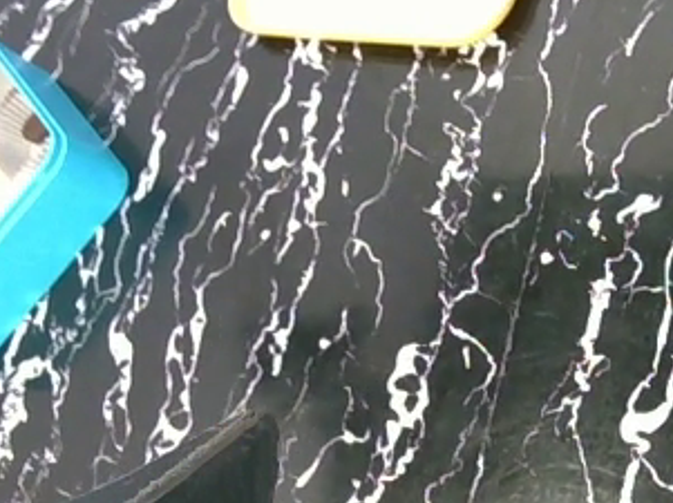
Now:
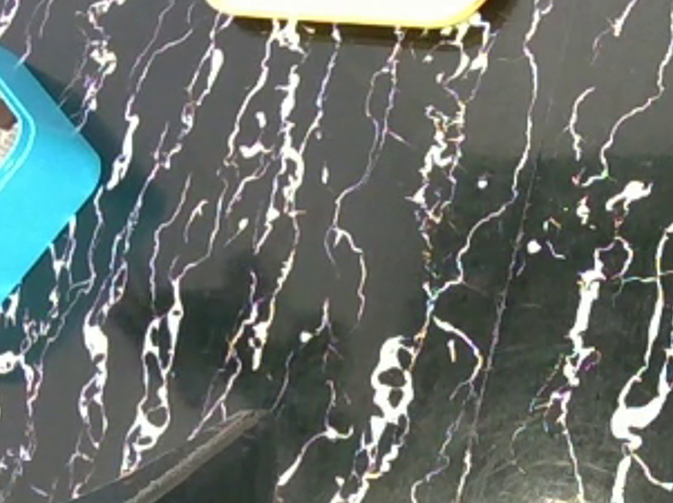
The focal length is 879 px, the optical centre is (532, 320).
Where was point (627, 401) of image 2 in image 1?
[636, 406]
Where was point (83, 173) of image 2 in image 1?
[111, 185]
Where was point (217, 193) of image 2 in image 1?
[240, 205]
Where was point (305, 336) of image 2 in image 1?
[324, 343]
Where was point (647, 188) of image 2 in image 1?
[656, 202]
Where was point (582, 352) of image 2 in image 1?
[593, 359]
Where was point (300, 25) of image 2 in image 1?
[322, 44]
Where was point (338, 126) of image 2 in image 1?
[358, 141]
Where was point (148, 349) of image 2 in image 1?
[171, 356]
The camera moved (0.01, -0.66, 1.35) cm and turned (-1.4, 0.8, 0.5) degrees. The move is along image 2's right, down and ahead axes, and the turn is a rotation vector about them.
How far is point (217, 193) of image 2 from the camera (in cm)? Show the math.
In image 1: (240, 205)
Lens distortion: small
With the camera's turn undone = (240, 205) rotated by (1.4, -0.8, -0.5) degrees = (224, 185)
Parallax in y = 185 − 193 = -8 px, too small to triangulate
Depth ≈ 52.8 cm
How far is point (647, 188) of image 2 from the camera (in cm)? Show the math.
In image 1: (656, 202)
Lens distortion: small
With the camera's turn undone = (656, 202) rotated by (1.4, -0.8, -0.5) degrees = (643, 179)
Parallax in y = 179 − 188 = -9 px, too small to triangulate
Depth ≈ 41.9 cm
